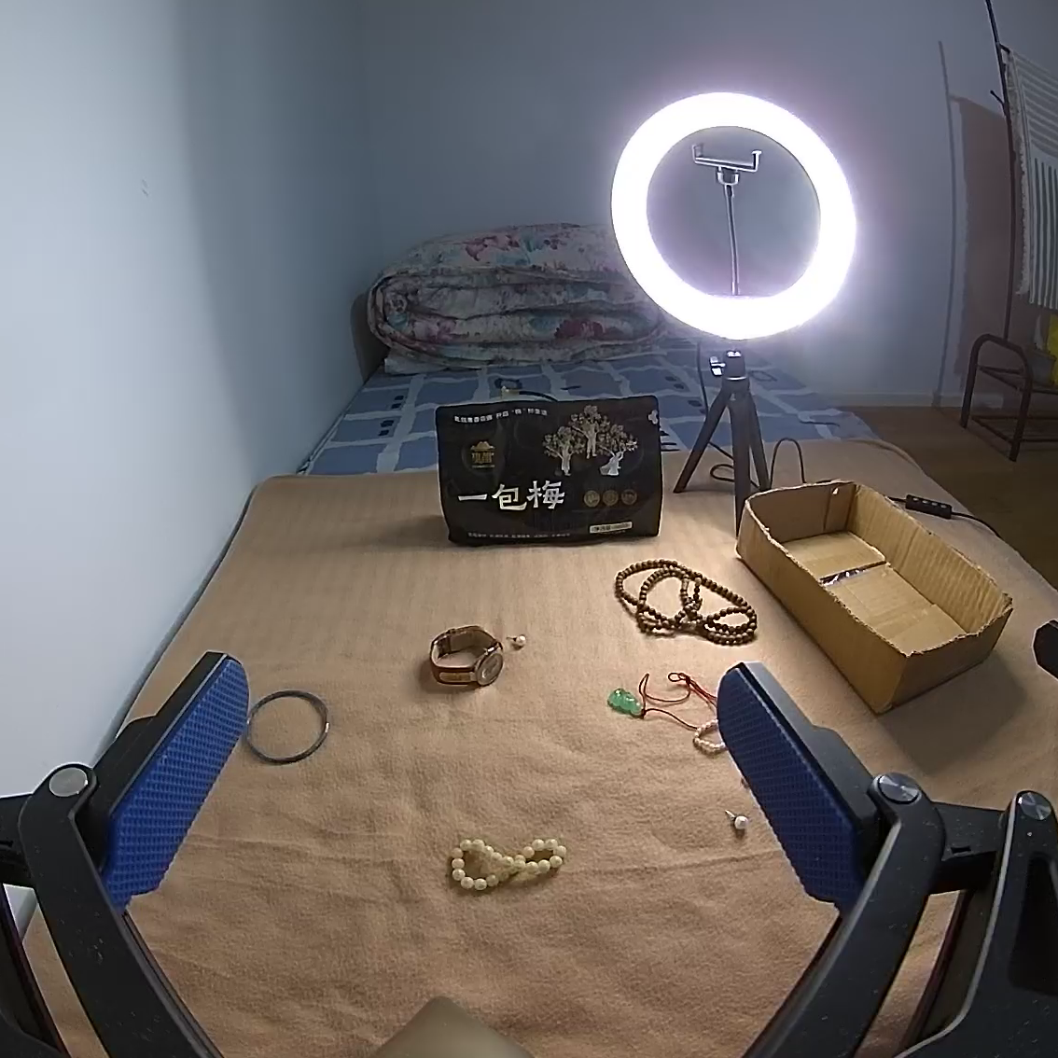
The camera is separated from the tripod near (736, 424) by 23.2 in.
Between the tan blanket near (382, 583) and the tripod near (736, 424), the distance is 16.5 in.
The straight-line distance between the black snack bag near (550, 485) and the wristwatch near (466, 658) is 8.7 in.
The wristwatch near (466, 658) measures 2.5 in across.
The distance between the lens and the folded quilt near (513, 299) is 50.8 in.
